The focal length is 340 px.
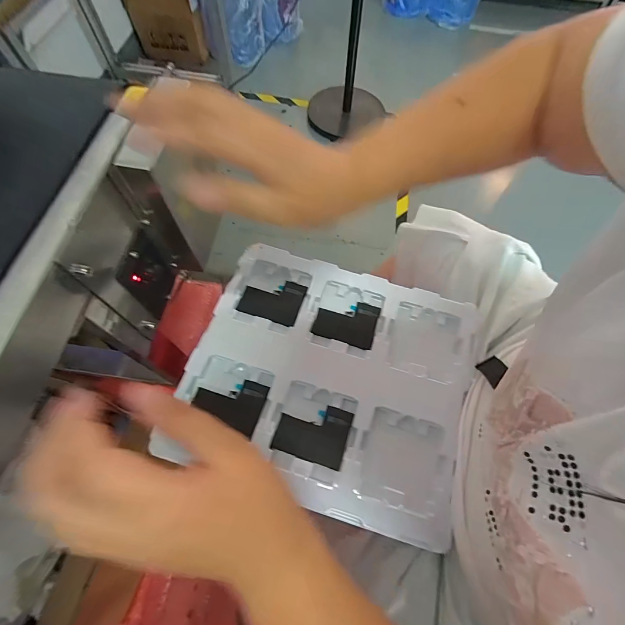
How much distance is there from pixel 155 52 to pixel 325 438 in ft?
6.415

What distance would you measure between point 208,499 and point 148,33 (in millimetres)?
1975

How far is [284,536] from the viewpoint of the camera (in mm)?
175

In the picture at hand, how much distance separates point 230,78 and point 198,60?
0.144 meters

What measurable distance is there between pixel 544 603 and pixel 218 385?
12.84 inches

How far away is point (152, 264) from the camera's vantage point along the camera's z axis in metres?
0.359

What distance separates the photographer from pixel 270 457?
0.354 meters

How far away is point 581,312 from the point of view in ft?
0.651

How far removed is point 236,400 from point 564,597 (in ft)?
1.014

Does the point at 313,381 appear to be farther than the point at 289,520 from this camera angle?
Yes

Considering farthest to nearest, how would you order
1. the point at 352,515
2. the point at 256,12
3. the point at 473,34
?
the point at 473,34 > the point at 256,12 > the point at 352,515

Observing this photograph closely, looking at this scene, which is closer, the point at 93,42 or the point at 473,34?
the point at 93,42

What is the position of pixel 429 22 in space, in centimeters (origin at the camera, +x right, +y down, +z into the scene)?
(66.2, -163.4, 184.6)

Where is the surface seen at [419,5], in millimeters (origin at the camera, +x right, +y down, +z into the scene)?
(592, -1676, 1794)

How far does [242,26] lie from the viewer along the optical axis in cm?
145.6

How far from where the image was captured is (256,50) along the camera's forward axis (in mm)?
1576

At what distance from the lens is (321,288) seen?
44.3 cm

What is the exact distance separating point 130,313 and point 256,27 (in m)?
1.708

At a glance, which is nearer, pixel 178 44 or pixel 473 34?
pixel 178 44

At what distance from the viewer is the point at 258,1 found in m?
1.444

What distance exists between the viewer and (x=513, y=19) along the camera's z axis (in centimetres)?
194.1

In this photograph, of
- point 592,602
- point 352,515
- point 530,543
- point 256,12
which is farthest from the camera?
point 256,12

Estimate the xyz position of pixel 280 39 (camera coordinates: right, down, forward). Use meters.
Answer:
(-0.153, -1.353, 1.669)
